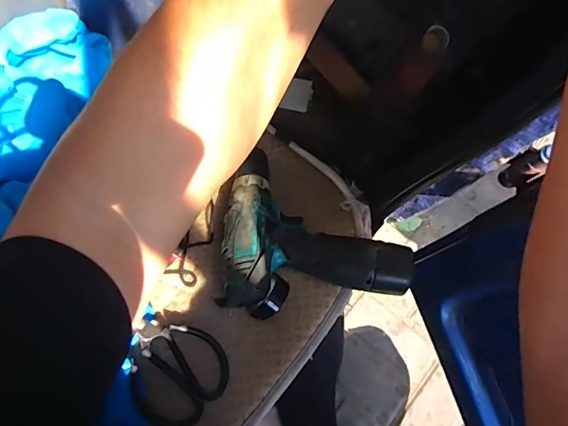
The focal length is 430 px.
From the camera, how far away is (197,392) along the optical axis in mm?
408

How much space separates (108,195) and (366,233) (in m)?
0.340

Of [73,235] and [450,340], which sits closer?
[73,235]

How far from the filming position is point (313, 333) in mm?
450

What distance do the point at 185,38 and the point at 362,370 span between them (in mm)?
789

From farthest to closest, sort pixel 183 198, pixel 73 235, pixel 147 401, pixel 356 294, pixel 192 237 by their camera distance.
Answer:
pixel 356 294
pixel 192 237
pixel 147 401
pixel 183 198
pixel 73 235

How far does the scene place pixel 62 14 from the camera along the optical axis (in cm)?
46.6

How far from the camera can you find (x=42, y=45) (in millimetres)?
453

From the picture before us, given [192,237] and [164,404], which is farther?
[192,237]

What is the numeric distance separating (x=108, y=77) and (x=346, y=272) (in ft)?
0.993

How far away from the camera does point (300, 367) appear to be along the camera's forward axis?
43.2 cm

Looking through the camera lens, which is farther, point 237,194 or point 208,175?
point 237,194

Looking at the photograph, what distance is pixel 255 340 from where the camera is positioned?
0.443 metres

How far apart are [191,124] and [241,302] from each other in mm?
256

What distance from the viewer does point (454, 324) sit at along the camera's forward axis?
47.4cm

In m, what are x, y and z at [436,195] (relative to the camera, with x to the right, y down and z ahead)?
(0.171, -0.020, 0.501)

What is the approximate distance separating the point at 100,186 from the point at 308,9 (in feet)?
0.453

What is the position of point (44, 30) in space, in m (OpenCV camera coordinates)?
(-0.260, -0.199, 0.449)

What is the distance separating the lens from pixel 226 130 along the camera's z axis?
0.224m

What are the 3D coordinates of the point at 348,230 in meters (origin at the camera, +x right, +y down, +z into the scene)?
(0.072, 0.020, 0.495)

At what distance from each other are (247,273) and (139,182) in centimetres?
23.2

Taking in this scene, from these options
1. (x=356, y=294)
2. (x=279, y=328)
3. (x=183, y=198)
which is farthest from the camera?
(x=356, y=294)

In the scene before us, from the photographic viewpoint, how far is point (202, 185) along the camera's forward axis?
0.785ft
